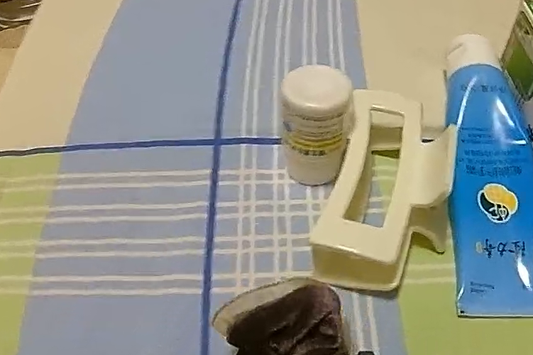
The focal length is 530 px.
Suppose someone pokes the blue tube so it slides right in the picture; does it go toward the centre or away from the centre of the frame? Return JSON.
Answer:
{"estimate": "away from the centre"}
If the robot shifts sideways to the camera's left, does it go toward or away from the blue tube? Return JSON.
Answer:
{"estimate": "away from"}
